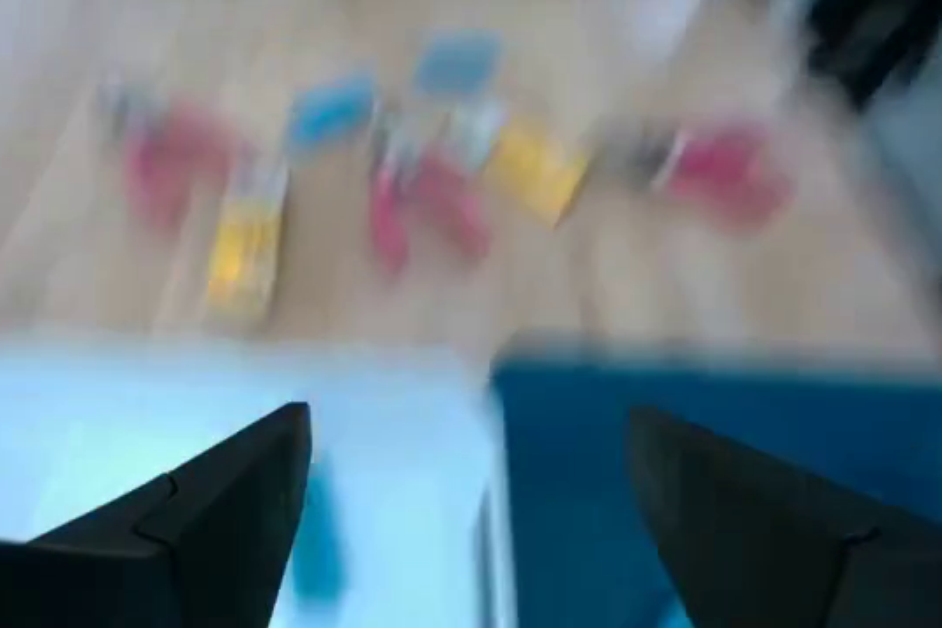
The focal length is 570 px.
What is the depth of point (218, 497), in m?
0.069
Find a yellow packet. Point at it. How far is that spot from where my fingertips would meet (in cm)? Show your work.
Where the fingertips would meet: at (462, 421), depth ≈ 11.0 cm
Yellow packet: at (535, 167), depth ≈ 37.8 cm
Ahead = object depth - fingertip depth = 37.8 - 11.0 = 26.8 cm
Right of the fingertips ≈ 7.4 cm
Down from the fingertips ≈ -12.2 cm
Distance = √(ahead² + right² + down²) = √(26.8² + 7.4² + (-12.2)²) = 30.4 cm
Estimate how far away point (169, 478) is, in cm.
7.4
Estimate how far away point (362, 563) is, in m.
0.246
